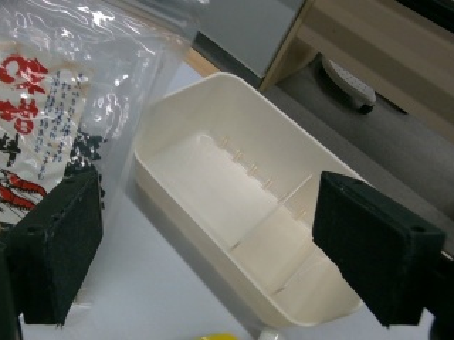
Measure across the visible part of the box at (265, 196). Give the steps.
True size: about 15.9 cm
Endpoints: (202, 256), (321, 144)
Size in the image = sqrt((321 - 202)^2 + (256 - 144)^2) = 163 px
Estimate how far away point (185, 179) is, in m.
0.35
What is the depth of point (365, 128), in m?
1.60
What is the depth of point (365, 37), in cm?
116.9
